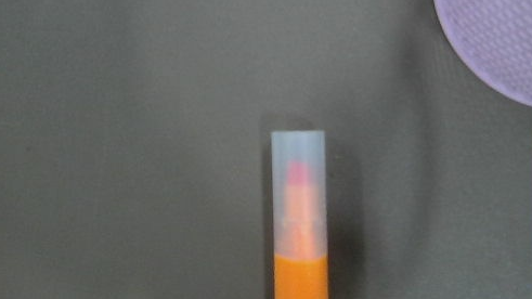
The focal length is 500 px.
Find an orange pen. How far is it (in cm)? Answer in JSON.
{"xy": [301, 294], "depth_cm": 13.9}
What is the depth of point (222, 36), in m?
0.158
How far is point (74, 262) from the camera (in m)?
0.157
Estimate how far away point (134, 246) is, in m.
0.157
